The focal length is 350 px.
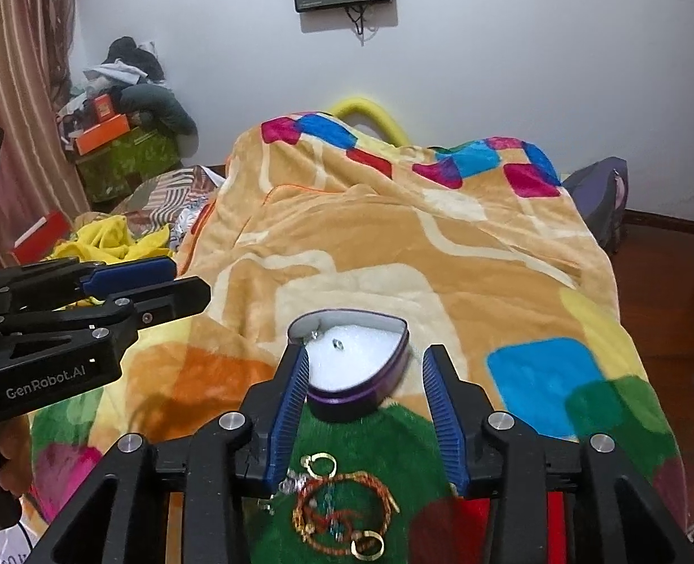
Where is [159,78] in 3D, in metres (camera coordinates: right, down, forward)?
(-1.014, -1.066, 1.427)

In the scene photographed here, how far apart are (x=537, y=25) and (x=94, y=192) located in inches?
89.30

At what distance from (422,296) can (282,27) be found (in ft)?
4.846

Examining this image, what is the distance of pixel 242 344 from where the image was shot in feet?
1.003

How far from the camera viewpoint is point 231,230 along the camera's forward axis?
621mm

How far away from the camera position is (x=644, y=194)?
4.114 ft

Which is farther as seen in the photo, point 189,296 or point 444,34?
point 444,34

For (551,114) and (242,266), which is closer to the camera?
(242,266)

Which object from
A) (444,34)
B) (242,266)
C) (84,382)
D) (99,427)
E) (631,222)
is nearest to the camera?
(84,382)

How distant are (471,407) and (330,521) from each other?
0.161 metres

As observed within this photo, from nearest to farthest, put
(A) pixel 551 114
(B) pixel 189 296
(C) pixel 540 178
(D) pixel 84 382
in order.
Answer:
(D) pixel 84 382 < (B) pixel 189 296 < (C) pixel 540 178 < (A) pixel 551 114

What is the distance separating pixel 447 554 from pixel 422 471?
0.062 metres

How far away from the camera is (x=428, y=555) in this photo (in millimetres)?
158

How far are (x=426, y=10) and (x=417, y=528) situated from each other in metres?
1.542

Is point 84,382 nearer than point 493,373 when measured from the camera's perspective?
Yes

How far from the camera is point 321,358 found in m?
0.280

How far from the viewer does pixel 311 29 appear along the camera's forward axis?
121.2 cm

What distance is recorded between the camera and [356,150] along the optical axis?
0.740 meters

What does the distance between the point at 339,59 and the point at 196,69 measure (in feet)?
2.502

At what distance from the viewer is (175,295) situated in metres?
0.148

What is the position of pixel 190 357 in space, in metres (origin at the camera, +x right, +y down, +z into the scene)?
(-0.141, 0.068, 0.287)

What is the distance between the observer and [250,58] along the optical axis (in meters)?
1.347

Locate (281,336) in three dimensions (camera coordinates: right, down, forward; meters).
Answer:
(-0.064, 0.054, 0.334)
